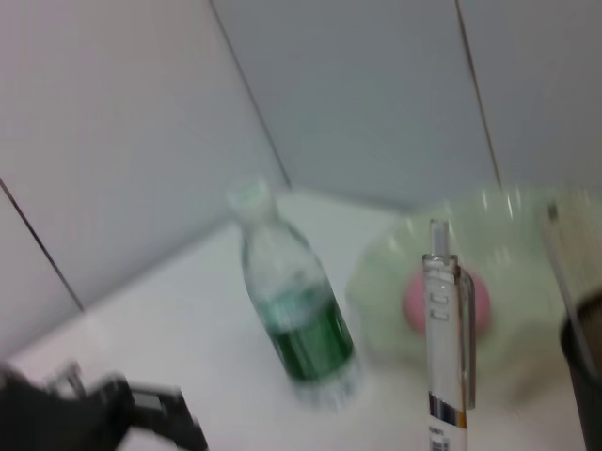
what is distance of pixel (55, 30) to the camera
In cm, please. 70.7 centimeters.
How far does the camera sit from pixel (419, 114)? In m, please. 0.586 meters.
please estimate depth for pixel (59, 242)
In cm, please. 77.2 centimeters.
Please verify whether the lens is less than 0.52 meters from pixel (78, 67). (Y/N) N.
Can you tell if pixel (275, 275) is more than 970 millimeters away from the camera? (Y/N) N.
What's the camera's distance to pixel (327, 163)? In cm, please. 77.1 centimeters.
